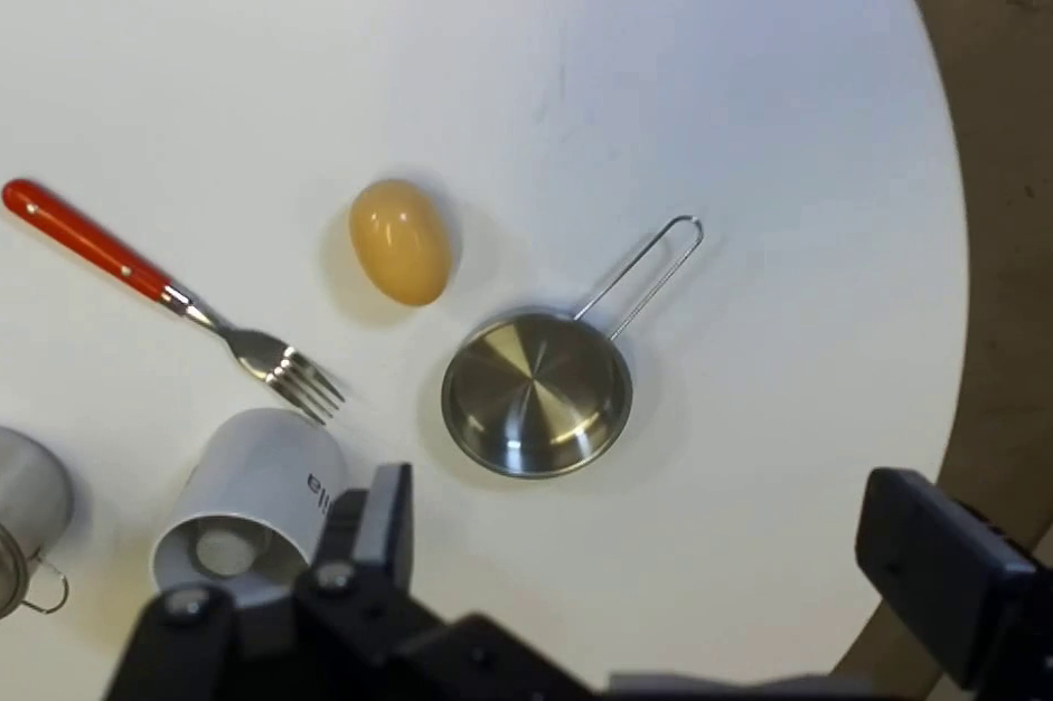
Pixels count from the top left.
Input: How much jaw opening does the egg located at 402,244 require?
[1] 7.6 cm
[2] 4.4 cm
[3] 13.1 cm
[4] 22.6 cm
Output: 2
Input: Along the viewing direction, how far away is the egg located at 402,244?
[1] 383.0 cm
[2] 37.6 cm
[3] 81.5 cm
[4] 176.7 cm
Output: 2
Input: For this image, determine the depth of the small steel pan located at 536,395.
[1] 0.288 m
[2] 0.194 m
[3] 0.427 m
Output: 3
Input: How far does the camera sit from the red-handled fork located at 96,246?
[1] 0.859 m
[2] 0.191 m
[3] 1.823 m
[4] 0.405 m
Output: 4
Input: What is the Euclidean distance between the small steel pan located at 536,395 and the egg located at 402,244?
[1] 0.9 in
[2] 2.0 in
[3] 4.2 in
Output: 3
